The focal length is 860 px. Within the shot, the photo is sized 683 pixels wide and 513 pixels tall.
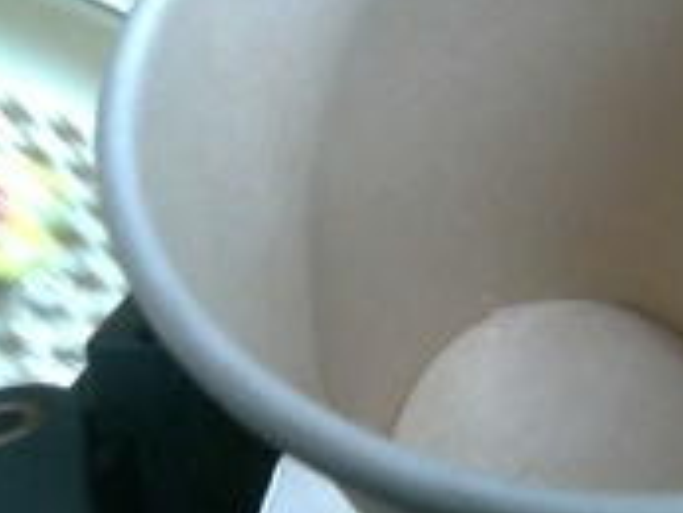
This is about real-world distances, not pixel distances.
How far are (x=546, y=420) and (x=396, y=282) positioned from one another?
36 millimetres

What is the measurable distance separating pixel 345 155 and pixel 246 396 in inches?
2.13

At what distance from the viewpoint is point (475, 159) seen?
0.122 m

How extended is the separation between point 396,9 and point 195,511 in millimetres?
54

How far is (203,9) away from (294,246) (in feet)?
0.097

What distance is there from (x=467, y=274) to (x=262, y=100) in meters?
0.070

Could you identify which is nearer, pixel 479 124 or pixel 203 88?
pixel 203 88

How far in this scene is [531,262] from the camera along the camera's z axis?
15.1cm

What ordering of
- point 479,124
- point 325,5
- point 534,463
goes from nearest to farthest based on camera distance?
point 325,5 → point 479,124 → point 534,463

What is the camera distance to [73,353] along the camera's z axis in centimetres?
31.6

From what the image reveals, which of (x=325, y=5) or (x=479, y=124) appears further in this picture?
(x=479, y=124)

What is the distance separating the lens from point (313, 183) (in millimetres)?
97

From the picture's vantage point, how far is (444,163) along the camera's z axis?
119mm

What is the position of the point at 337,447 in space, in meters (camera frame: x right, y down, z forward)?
(0.000, 0.010, 0.049)

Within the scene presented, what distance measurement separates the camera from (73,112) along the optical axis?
1.163 feet

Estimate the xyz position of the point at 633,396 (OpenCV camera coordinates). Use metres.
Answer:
(0.050, 0.024, 0.142)

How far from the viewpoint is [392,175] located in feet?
0.370

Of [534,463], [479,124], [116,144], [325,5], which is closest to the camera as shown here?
[116,144]

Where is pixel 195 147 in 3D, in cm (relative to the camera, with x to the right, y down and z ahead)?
(-1.2, -0.9, 7.5)

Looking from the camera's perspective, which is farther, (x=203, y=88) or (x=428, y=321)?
(x=428, y=321)

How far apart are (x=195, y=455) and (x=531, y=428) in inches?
3.07

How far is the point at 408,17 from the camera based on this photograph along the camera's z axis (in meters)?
0.094

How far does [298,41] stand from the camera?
0.088 meters
